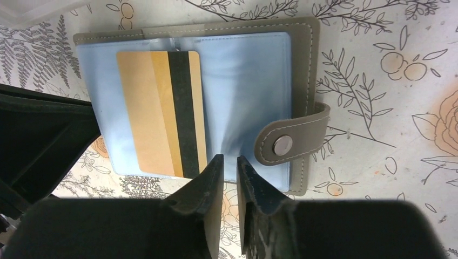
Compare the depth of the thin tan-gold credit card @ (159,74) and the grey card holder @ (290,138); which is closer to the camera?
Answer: Going with the grey card holder.
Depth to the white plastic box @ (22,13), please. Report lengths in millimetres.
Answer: 128 millimetres or so.
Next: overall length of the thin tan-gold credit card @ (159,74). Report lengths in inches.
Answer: I make the thin tan-gold credit card @ (159,74) about 3.3 inches.
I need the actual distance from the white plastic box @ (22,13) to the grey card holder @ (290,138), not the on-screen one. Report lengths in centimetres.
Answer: The distance is about 15.9 centimetres.
